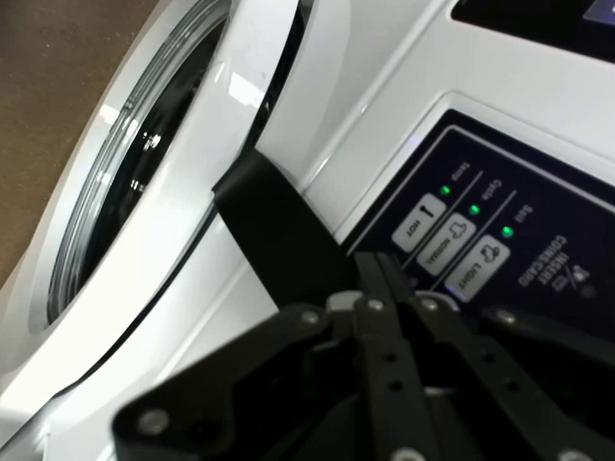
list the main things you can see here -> white machine, round door, black strap, control panel, gripper, brown floor
At what distance from the camera does the black strap located at (284, 231) appear? A rough figure will do. -> 0.22m
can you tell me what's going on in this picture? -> a black gripper is up close to a white coin or card operated laundry machine, with a black strip near its door and a control panel with green lights on.
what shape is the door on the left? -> round
What is the depth value of pixel (454, 259)? A rough figure will do. -> 0.17m
What's the difference between how far pixel (537, 291) is and how far pixel (546, 328) is from the camera? A rough figure will do. -> 0.03m
